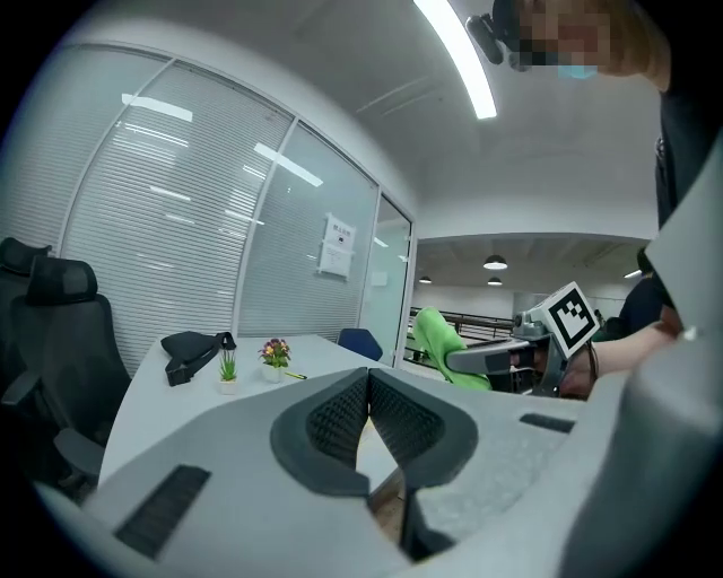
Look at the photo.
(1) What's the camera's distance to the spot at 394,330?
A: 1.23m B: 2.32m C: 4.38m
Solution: B
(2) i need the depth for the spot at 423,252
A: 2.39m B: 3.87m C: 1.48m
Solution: B
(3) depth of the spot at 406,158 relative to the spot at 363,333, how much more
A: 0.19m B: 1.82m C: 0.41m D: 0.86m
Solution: D
